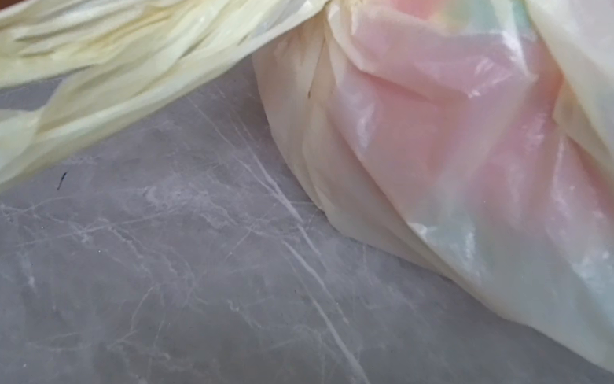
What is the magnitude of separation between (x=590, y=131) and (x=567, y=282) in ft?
0.117

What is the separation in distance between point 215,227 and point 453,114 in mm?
118

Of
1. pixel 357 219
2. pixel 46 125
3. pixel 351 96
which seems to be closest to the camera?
pixel 46 125

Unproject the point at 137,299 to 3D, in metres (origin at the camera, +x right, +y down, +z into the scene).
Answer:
(-0.062, 0.035, 0.199)

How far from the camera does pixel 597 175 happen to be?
11.0 centimetres

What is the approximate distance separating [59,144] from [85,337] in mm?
106

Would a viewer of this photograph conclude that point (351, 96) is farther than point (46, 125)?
Yes

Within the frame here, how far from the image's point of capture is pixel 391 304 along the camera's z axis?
0.188 m

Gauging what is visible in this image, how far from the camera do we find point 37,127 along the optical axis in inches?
4.16

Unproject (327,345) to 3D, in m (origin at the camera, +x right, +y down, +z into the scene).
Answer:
(0.006, 0.046, 0.183)

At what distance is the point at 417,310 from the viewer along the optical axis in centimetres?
18.6

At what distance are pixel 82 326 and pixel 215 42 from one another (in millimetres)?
120

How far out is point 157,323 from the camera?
0.632ft

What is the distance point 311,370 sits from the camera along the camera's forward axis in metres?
0.179

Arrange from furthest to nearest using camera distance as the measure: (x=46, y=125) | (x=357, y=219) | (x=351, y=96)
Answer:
(x=357, y=219) → (x=351, y=96) → (x=46, y=125)

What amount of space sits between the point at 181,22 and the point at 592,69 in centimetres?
8.9

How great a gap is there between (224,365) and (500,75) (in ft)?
0.406

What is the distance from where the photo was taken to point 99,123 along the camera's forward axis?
110 millimetres

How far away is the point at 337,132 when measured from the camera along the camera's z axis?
153mm

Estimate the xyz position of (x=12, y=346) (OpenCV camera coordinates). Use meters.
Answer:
(-0.104, 0.050, 0.194)

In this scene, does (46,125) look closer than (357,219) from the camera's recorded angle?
Yes

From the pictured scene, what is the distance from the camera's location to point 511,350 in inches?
6.92
